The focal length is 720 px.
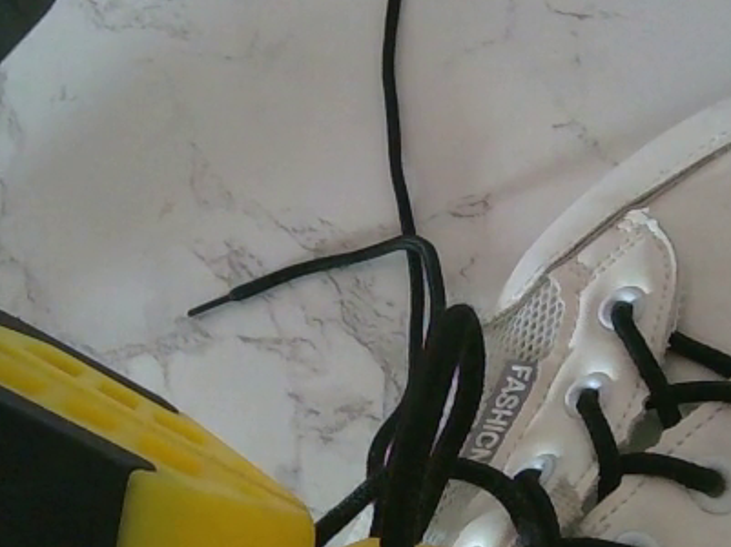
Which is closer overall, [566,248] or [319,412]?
[566,248]

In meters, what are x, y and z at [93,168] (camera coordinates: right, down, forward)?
(-0.108, -0.042, 0.293)

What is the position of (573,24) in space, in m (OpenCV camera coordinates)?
(0.065, -0.078, 0.226)

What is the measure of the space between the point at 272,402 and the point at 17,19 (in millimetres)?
133

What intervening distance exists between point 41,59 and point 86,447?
0.298 meters

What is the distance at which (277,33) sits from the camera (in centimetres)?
27.7

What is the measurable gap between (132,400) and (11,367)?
0.090ft

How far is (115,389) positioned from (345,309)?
0.100 metres

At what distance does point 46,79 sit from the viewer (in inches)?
12.85

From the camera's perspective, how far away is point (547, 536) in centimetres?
13.4

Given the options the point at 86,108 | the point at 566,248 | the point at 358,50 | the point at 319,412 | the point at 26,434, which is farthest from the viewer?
the point at 86,108

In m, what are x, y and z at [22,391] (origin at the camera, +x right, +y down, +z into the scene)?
(-0.045, 0.016, 0.096)

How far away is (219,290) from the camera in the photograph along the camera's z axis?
0.805 ft

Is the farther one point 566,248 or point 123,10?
point 123,10

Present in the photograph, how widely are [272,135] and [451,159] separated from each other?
0.070 metres

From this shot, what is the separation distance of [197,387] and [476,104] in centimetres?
12.8

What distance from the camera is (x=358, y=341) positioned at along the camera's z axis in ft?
0.712

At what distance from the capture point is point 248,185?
0.841ft

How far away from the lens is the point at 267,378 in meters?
0.225

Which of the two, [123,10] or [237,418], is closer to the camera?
[237,418]

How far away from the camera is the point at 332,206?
0.238 metres

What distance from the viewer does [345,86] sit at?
254mm

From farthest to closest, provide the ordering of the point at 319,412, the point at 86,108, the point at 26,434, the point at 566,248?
the point at 86,108 > the point at 319,412 > the point at 566,248 > the point at 26,434
